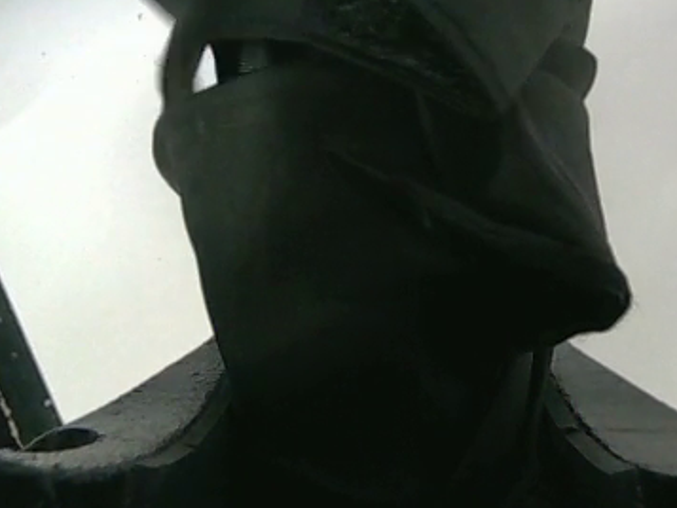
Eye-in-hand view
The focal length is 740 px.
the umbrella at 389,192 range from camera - 82 millimeters
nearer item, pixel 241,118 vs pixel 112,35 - pixel 241,118
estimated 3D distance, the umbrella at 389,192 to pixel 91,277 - 366 millimeters
